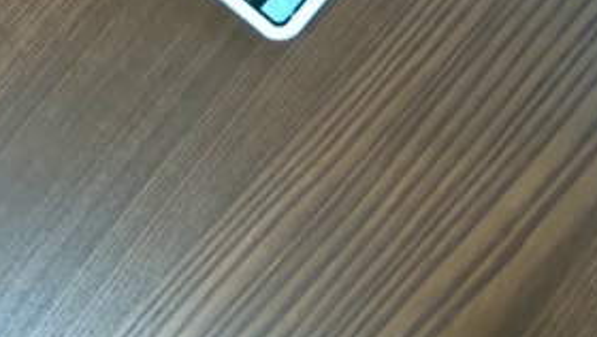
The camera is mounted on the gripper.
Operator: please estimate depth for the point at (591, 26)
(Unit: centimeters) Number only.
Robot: 33.7
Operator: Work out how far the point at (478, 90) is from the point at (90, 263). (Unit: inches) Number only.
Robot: 8.1
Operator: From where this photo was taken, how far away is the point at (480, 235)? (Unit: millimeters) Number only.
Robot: 341
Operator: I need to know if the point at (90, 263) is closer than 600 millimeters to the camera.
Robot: yes
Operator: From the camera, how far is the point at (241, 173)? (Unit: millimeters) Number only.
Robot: 340
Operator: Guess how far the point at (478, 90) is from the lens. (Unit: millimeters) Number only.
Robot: 338
